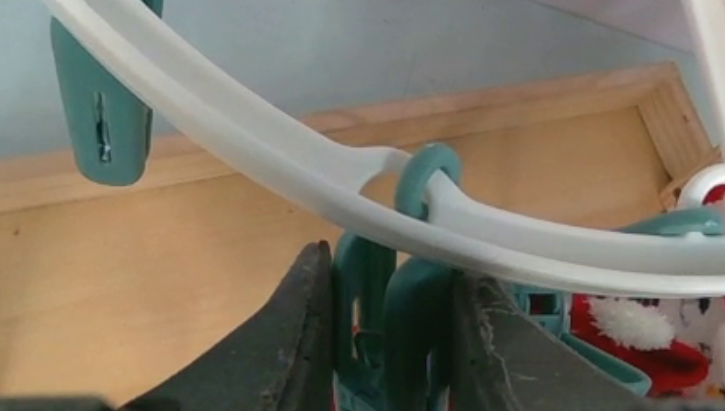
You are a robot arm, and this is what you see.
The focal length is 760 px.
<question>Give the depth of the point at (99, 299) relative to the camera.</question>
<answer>0.483 meters</answer>
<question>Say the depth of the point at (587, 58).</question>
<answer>0.666 meters</answer>
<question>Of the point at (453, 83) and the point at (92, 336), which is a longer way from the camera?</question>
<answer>the point at (453, 83)</answer>
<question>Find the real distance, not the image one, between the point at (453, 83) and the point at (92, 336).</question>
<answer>0.335 meters</answer>
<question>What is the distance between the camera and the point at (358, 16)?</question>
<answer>0.620 meters</answer>
